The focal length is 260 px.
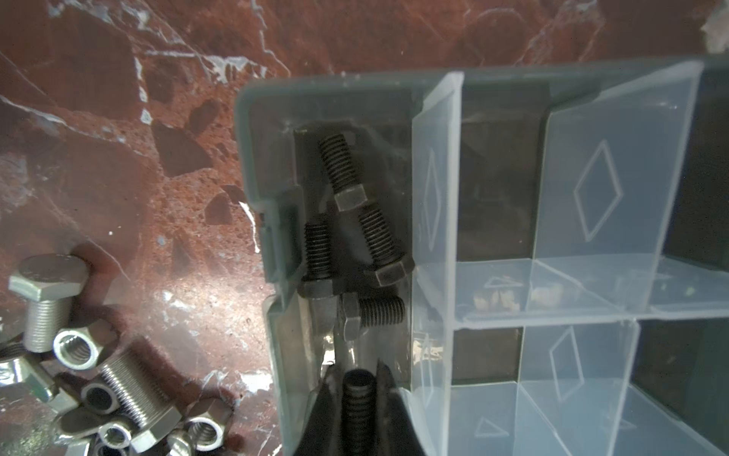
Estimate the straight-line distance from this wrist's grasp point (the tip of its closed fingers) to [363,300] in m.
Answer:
0.037

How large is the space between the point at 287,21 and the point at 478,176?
0.376ft

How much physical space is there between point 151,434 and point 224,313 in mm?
68

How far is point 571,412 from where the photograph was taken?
0.371 ft

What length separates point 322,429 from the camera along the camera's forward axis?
6.4cm

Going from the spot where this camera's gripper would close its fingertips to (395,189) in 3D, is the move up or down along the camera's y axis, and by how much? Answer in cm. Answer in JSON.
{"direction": "up", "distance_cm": 7.0}

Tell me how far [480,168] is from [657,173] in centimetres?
6.0

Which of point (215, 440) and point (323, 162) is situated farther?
point (215, 440)

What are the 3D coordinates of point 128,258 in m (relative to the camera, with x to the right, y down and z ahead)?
(-0.125, 0.015, 0.142)

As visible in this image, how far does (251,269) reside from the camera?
0.471ft

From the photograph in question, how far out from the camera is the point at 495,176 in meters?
0.131

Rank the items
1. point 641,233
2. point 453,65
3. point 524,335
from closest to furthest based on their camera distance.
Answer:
1. point 641,233
2. point 453,65
3. point 524,335

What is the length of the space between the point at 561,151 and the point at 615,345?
7.6 cm

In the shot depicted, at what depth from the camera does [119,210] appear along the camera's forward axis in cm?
13.7

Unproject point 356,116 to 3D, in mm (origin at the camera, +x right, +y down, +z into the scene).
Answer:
(1, -47, 114)

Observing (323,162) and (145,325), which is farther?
(145,325)

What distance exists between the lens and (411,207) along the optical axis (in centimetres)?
13.4

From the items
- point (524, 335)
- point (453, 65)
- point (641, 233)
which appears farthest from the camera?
point (524, 335)

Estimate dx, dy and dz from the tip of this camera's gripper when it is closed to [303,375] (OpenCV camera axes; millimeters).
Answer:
(-25, 21, 40)

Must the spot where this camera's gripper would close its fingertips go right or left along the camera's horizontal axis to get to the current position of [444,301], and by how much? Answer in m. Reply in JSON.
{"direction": "right", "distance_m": 0.031}

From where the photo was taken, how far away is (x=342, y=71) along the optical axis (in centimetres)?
12.3

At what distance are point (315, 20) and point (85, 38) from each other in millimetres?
108

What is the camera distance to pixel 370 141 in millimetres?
127

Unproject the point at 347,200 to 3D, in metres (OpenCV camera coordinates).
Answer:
(-0.003, -0.012, 0.110)

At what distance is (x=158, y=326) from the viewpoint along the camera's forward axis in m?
0.151

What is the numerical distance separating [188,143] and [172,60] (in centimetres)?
3.6

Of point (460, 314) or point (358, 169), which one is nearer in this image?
point (460, 314)
